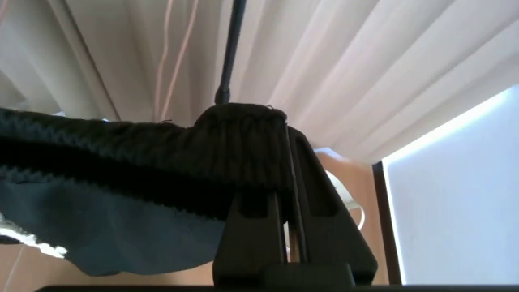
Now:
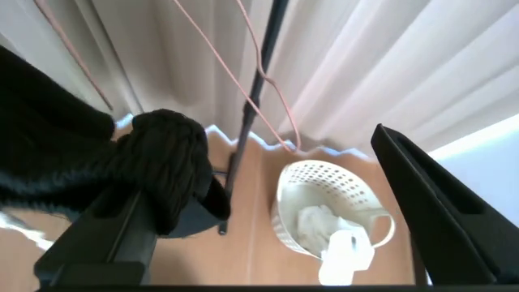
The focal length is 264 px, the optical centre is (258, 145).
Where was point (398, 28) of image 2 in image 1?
[355, 29]
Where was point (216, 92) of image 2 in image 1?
[188, 94]
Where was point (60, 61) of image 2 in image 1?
[25, 63]
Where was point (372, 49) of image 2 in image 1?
[333, 50]
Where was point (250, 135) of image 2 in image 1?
hidden
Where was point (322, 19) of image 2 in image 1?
[285, 21]
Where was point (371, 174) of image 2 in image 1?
[343, 174]
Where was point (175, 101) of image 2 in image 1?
[148, 105]
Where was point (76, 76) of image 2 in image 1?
[43, 80]
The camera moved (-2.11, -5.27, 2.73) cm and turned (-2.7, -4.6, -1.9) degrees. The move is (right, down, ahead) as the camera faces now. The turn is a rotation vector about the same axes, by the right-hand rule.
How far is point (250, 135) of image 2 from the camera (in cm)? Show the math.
Match in image 1: hidden, so can't triangulate
Estimated depth ≈ 148.0 cm
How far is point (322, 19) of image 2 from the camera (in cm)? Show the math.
Match in image 1: (285, 21)
Lens distortion: small
With the camera's turn undone = (285, 21) rotated by (2.7, 4.6, 1.9) degrees = (312, 5)
Shift in y = 5 - 19 = -14 px
Pixels from centre = 5 - 145 = -140 px
Depth = (focal length · move down - pixels from centre · move ahead) / shift = (264 · (-5.27) - (-140) · 2.73) / (-14) = (-1391.28 - (-382.2)) / (-14) = -1009.08 / (-14) = 72.1 cm
